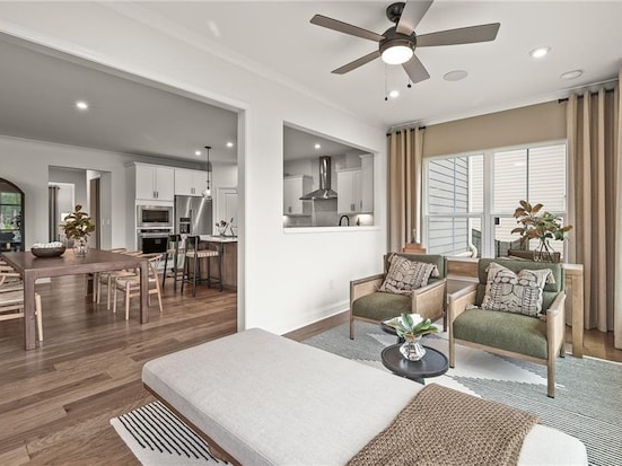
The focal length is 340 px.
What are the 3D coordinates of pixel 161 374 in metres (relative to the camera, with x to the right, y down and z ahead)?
(-0.74, 0.70, 1.70)

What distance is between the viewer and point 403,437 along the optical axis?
3.74 feet

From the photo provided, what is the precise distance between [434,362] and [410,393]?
1.94 ft

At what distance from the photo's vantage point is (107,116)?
5.02 meters

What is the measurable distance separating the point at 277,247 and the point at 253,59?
74.4 inches

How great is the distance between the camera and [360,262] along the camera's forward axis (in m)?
4.99

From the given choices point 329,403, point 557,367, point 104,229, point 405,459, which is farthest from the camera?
point 104,229

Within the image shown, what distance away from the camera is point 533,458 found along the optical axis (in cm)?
104

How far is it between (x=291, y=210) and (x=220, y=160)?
2238 mm

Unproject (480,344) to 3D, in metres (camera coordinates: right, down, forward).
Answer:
(1.32, 0.87, 2.59)

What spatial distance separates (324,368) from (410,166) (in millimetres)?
4179

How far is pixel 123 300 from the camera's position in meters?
5.14

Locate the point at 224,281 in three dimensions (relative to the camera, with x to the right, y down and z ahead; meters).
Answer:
(-1.52, 0.85, 5.96)

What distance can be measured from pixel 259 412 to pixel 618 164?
13.2 ft

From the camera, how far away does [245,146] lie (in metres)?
3.34

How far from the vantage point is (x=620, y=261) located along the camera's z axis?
126 inches

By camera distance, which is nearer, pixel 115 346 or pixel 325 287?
pixel 115 346

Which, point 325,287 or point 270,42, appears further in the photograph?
point 325,287

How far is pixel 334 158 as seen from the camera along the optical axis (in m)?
7.71

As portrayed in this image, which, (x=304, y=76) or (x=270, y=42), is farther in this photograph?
(x=304, y=76)

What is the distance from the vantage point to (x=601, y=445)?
69.7 inches

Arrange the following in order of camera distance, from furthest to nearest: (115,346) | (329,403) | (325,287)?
(325,287), (115,346), (329,403)

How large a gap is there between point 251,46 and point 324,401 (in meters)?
2.94
